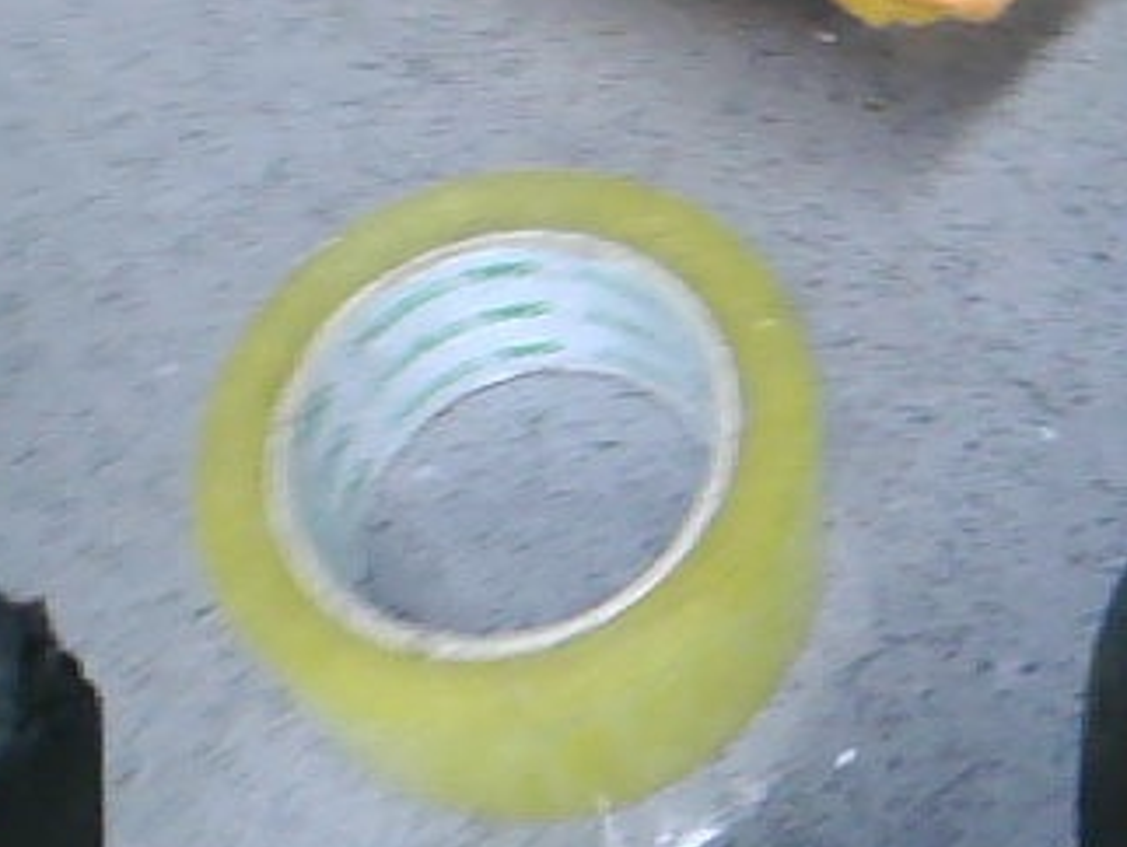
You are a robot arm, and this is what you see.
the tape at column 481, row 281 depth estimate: 0.33 m
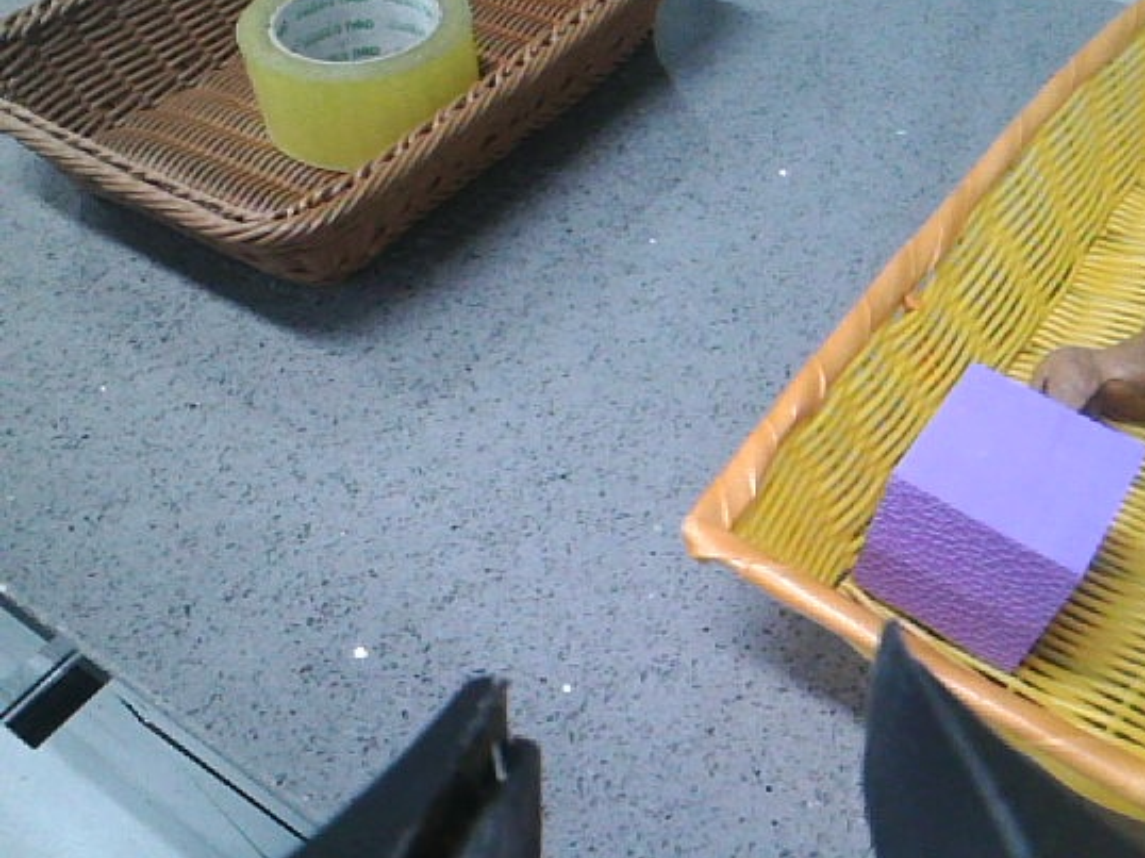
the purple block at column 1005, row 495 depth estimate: 0.31 m
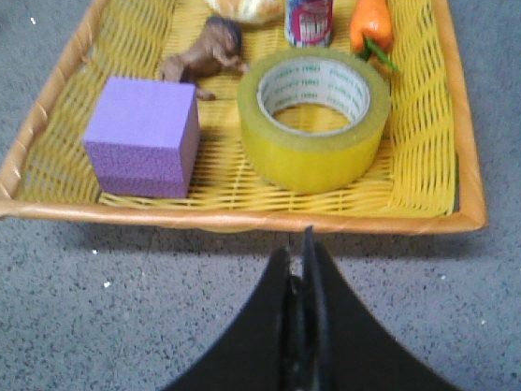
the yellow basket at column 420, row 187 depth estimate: 0.32 m
